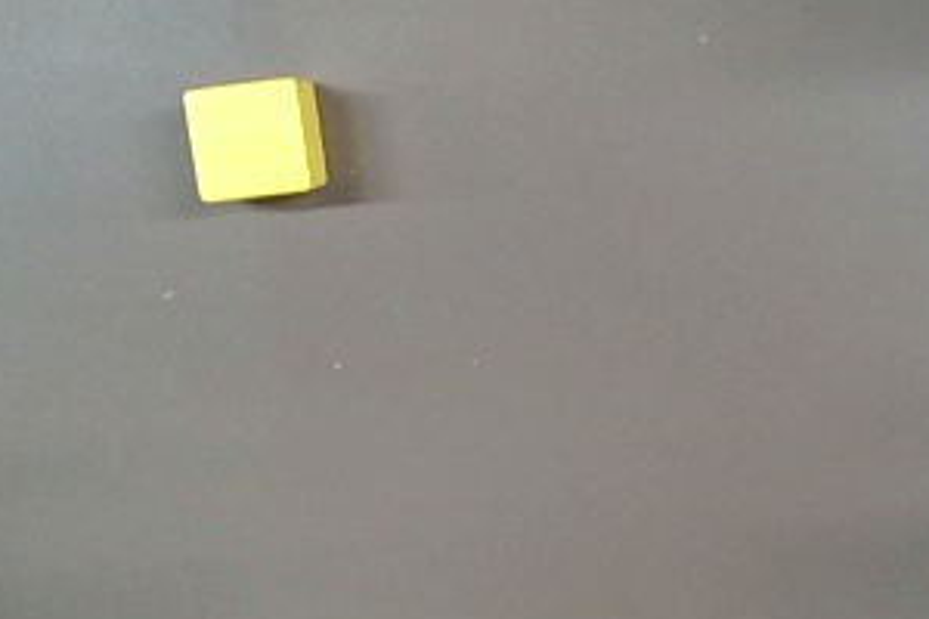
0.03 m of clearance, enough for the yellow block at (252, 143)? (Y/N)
N
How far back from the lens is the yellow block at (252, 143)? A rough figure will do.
0.53 m
